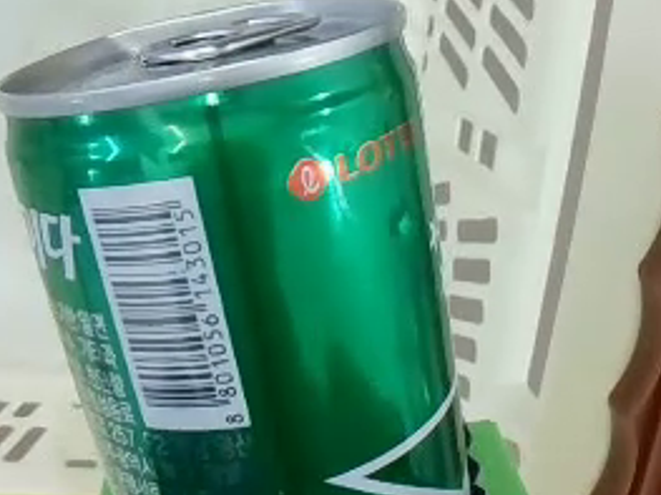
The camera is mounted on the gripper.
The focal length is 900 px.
Comparing how far the point at <471, 380> and the point at <106, 400> are from the camera, the nearer is the point at <106, 400>.
The estimated depth of the point at <606, 86> from the camera is 17.6 centimetres.
The distance separating the point at <157, 179> and the point at <466, 486> is roughly 6.5 centimetres.
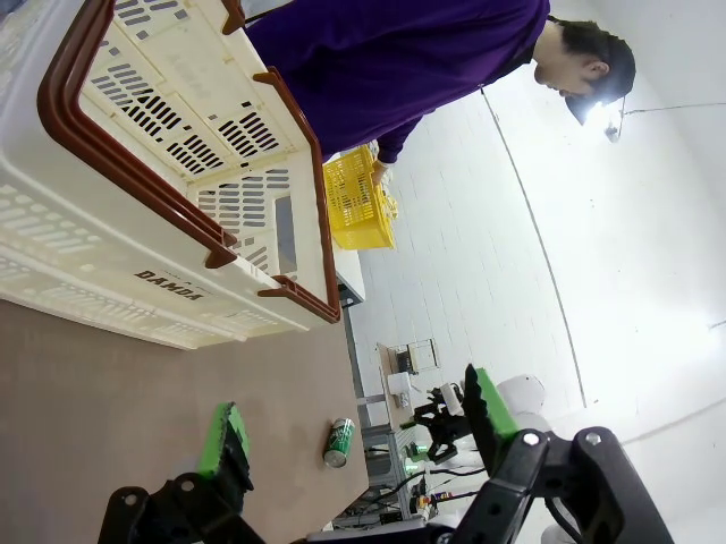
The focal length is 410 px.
Comparing how far the point at <657, 156> and the point at <659, 455> are from the camera, the nearer is the point at <659, 455>.
The estimated depth of the point at <220, 105> from the camera is 41.8 centimetres.
The distance separating the point at <444, 422> and the point at <659, 455> is roughly 361.6 centimetres.
